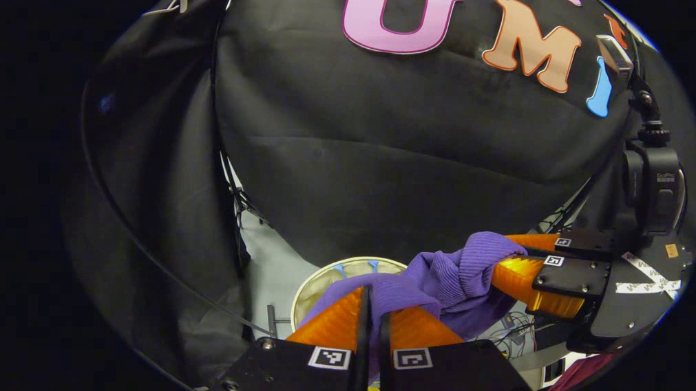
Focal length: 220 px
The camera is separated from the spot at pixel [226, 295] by 29.1 inches.
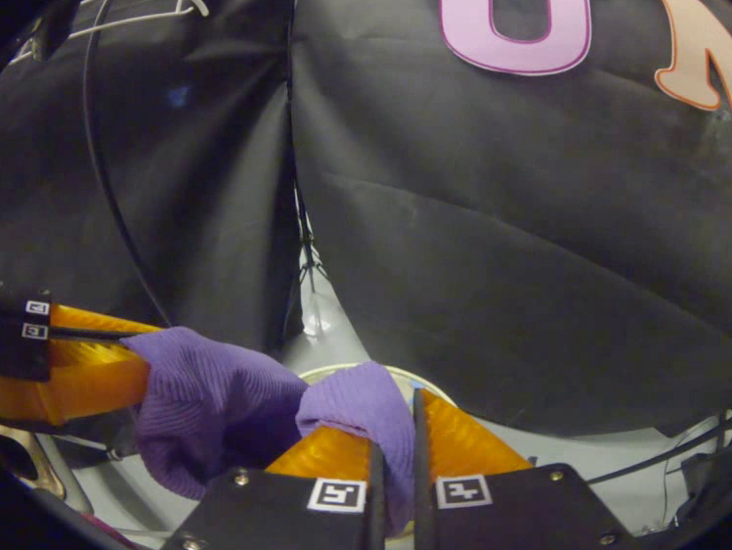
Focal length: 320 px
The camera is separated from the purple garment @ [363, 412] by 4.3 inches.
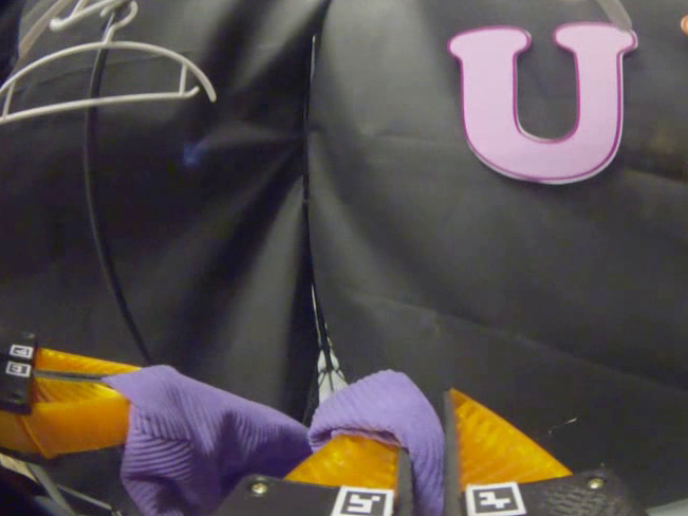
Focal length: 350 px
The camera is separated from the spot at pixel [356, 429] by 4.2 inches.
